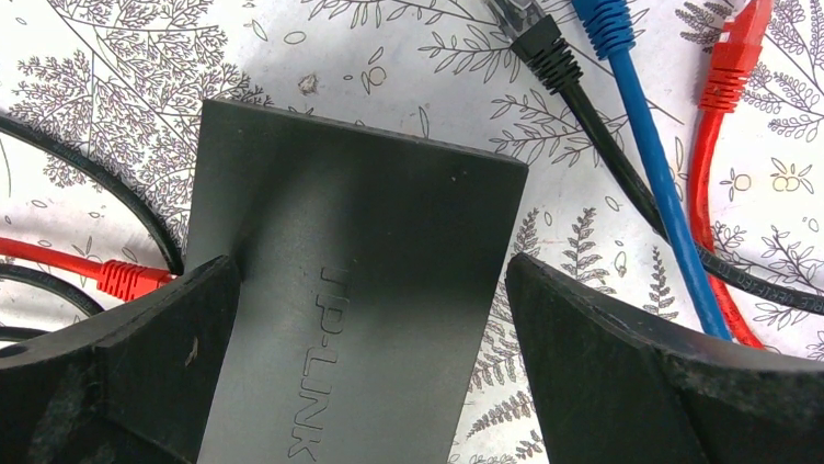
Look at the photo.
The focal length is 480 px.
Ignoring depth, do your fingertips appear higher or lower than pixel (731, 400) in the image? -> Higher.
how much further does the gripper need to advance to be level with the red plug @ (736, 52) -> 46 millimetres.
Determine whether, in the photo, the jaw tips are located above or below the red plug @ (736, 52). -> Below.
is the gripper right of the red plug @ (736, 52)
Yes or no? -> No.
